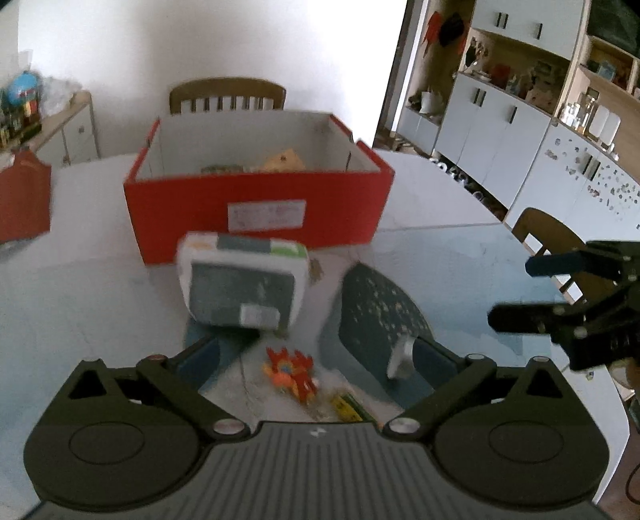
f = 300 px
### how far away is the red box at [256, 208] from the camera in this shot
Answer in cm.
29.1 cm

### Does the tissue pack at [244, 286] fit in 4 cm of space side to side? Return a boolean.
False

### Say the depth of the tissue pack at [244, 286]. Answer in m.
0.247 m

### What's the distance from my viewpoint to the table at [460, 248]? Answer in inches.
16.4 in

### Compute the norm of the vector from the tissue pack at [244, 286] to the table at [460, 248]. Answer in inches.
12.9 in

